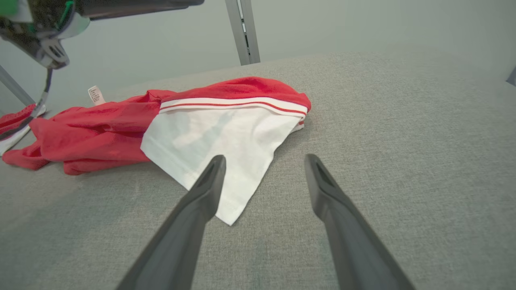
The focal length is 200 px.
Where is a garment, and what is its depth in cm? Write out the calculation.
Pixel: (234, 118)
Edges: (181, 184), (258, 77)
Size in the image = sqrt((258 - 181)^2 + (184 - 77)^2) = 132 px
Actual size ≈ 13.9 cm
Depth = focal length * actual size / size in the image = 200 * 13.9 / 132 = 21.1 cm
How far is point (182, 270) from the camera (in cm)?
5.9
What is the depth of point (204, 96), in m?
0.220
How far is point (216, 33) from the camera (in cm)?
64.6
